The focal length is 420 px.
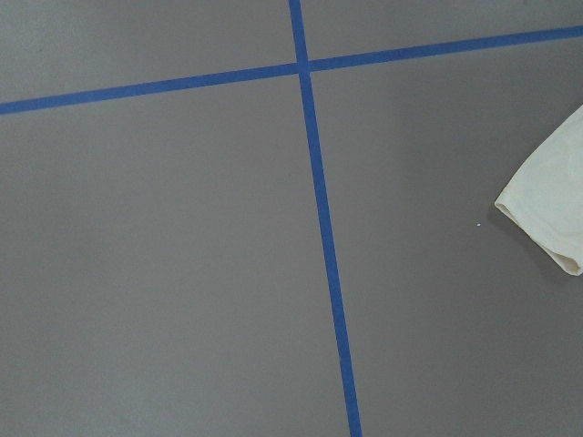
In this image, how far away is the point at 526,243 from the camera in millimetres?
369

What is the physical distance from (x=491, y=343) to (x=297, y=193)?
0.212 meters

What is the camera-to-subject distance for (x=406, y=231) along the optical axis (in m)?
0.369

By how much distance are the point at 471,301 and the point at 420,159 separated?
0.131m

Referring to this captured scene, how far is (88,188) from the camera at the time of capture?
14.49 inches

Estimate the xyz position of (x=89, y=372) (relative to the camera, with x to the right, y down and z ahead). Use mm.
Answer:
(-172, 129, 359)

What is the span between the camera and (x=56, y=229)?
366mm

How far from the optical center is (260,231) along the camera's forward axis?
0.368m

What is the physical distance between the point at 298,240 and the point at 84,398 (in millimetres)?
226

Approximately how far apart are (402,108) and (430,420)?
270 millimetres

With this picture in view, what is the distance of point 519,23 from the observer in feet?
1.253

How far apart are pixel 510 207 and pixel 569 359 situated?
140 millimetres

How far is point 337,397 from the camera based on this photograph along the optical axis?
1.182 ft

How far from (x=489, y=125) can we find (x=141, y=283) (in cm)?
33.5

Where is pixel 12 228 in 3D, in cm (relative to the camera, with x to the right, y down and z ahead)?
(-24.2, 0.7, 36.5)

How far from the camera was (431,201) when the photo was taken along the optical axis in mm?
371

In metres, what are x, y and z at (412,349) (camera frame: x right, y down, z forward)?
(0.103, 0.110, 0.364)

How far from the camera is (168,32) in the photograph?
37.8 cm

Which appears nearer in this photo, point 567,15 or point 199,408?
point 199,408
